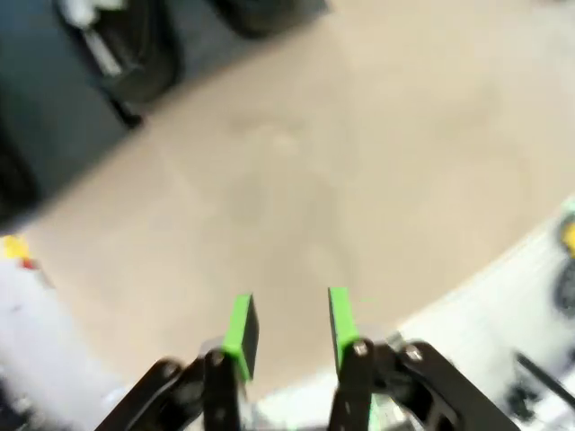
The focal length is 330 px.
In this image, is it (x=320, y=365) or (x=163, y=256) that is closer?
(x=163, y=256)

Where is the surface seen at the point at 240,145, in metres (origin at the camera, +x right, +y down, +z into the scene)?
(-0.052, -0.080, 0.343)

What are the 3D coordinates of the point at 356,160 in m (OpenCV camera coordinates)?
(0.074, -0.067, 0.351)

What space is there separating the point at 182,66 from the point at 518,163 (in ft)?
1.385

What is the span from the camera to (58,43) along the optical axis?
222 mm

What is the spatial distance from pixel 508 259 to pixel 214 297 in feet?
1.805

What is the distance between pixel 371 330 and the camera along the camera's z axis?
1.316ft

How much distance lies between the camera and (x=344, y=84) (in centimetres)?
33.2

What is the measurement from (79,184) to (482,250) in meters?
0.526

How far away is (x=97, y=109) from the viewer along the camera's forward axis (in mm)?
260

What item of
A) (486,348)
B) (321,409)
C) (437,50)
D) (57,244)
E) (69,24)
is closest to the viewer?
(69,24)

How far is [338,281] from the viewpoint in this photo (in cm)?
38.2

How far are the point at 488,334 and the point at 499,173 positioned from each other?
408 millimetres

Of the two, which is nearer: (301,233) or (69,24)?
(69,24)

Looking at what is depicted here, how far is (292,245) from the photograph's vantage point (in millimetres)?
369

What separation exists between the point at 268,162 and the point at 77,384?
1975 mm

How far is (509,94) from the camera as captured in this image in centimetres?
33.7

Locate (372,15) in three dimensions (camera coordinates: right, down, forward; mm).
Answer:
(96, -235, 315)

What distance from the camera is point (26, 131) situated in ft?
0.823

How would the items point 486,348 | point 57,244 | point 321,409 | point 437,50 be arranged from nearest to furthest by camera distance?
point 437,50
point 57,244
point 321,409
point 486,348

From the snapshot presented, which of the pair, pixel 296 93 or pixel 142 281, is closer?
pixel 296 93

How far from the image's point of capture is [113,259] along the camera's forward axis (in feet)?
1.191

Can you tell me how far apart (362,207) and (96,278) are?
0.344 m
